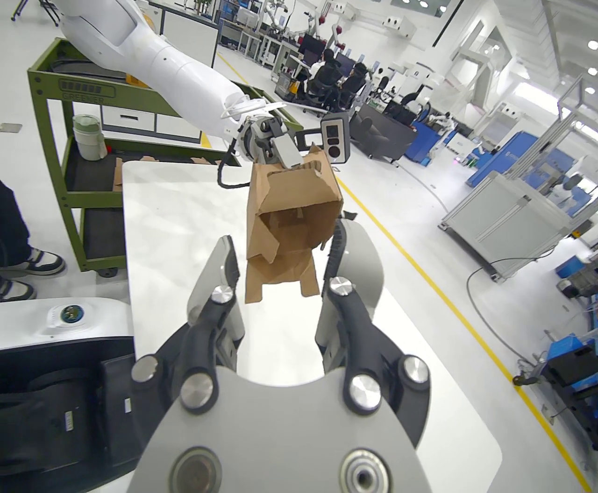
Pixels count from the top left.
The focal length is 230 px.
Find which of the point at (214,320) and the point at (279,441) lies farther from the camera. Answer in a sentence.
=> Checking the point at (214,320) against the point at (279,441), the farther from the camera turns out to be the point at (214,320).
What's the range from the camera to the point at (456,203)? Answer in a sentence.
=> In this image, the depth of the point at (456,203) is roughly 4.10 metres.
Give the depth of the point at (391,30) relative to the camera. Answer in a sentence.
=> The camera is separated from the point at (391,30) by 5.47 metres.
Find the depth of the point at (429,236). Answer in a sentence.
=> The point at (429,236) has a depth from the camera of 2.68 metres.
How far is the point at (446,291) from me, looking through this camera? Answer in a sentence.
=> The camera depth at the point at (446,291) is 1.99 metres.
